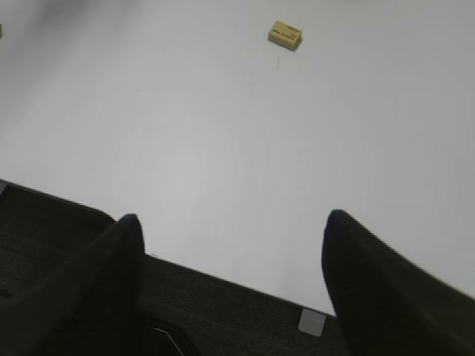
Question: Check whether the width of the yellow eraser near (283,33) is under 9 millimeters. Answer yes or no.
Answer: no

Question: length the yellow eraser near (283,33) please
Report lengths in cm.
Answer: Estimated 3 centimeters.

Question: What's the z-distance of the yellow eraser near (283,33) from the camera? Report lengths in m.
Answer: Its depth is about 0.40 meters.

